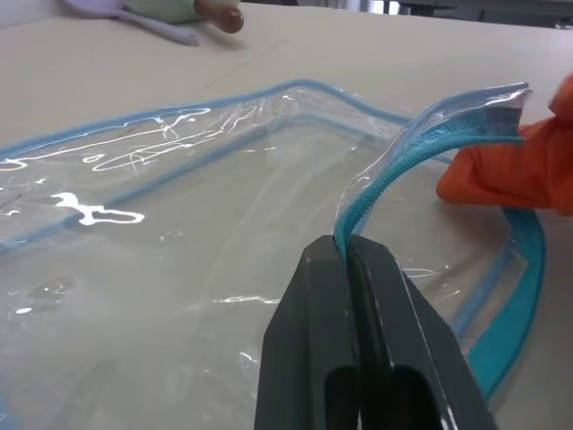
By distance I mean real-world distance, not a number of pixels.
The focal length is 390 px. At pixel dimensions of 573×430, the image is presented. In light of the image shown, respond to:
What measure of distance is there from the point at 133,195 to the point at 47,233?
46mm

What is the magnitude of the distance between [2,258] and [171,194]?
8.4cm

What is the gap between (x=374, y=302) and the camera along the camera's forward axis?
6.5 centimetres

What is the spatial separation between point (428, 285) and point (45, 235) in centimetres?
18.4

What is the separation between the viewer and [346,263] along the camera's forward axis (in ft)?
0.26

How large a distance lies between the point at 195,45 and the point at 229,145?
29.6cm

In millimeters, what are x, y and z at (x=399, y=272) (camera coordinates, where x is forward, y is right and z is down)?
(72, 21, 11)

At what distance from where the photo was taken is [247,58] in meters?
0.46

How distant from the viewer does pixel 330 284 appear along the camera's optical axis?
0.230 ft

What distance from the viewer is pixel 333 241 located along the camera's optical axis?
0.290ft

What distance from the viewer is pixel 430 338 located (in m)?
0.06

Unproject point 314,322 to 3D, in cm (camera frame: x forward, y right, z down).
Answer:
(6.1, 0.5, 1.7)

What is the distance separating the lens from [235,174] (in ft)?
0.76

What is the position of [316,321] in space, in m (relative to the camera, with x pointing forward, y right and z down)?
(0.061, 0.005, 0.017)

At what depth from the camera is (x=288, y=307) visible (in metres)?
0.07

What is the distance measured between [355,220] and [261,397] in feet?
0.18

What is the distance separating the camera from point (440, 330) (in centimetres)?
6.2
